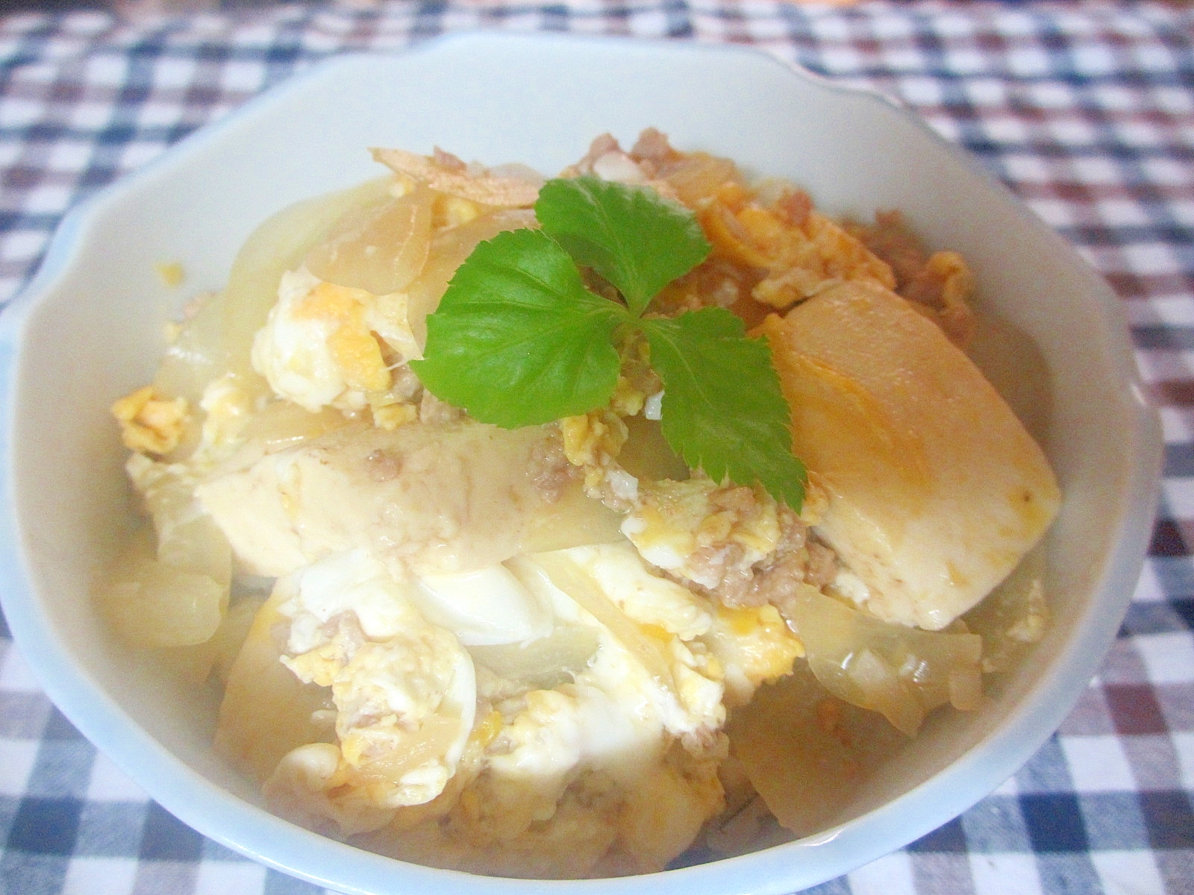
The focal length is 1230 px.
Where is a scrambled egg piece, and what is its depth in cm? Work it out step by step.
Pixel: (510, 728)
Endpoints: (276, 767), (787, 666)
Size in pixels = sqrt((787 - 276)^2 + (767 - 666)^2) = 521 px
True size: about 6.9 cm
Depth = focal length * true size / size in pixels = 1230 * 6.9 / 521 = 16.3 cm
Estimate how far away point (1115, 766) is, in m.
0.188
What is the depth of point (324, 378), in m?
0.173
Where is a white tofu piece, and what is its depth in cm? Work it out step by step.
Pixel: (382, 498)
Endpoints: (210, 512), (533, 486)
Size in pixels = sqrt((533 - 210)^2 + (512 - 486)^2) = 324 px
True size: about 4.3 cm
Depth = focal length * true size / size in pixels = 1230 * 4.3 / 324 = 16.3 cm
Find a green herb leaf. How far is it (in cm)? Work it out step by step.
Pixel: (521, 337)
Endpoints: (430, 315), (619, 363)
Size in pixels = sqrt((619 - 430)^2 + (363 - 315)^2) = 195 px
True size: about 2.5 cm
Depth = focal length * true size / size in pixels = 1230 * 2.5 / 195 = 15.8 cm
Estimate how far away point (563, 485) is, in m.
0.161
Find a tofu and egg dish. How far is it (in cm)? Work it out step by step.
Pixel: (571, 531)
Endpoints: (134, 538), (1058, 503)
Size in pixels = sqrt((1058 - 134)^2 + (538 - 503)^2) = 925 px
True size: about 12.6 cm
Depth = focal length * true size / size in pixels = 1230 * 12.6 / 925 = 16.8 cm
